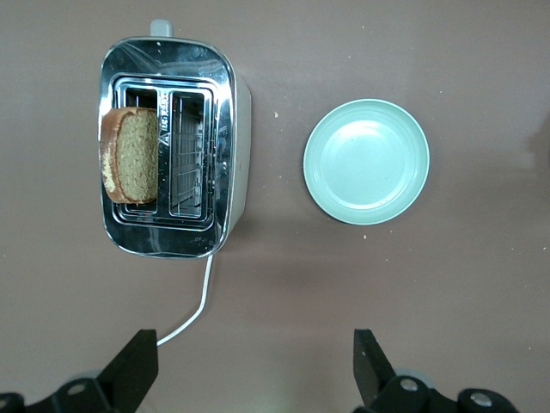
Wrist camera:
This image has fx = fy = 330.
I need the actual distance from the mint plate at (367, 161) to the toaster at (172, 146), not the on-screen one.
about 31.3 centimetres
Please report the distance between the lens and the toaster at (172, 146).
about 37.6 centimetres
how far away is the spot at pixel (235, 43) from the camera in this shot
about 51.8 centimetres
need distance the spot at pixel (174, 253) to the spot at pixel (64, 138)
about 33.1 centimetres
What's the length of the vector from the spot at pixel (33, 272) to the spot at pixel (235, 43)?
about 54.0 centimetres
So how far away from us is the spot at pixel (64, 138) in this picture?
about 55.3 centimetres
